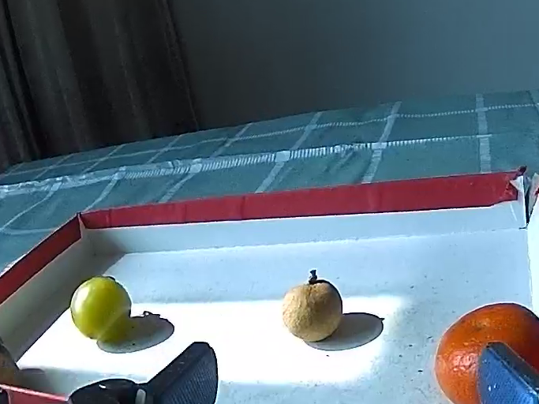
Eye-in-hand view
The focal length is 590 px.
If someone who confuses left with right were asked to point at the object on the left here, which would they point at, the longan or the green tomato at x=101, y=308?

The longan.

Compared with the left side of the image, does the right side show more or less of the green tomato at x=101, y=308?

Less.

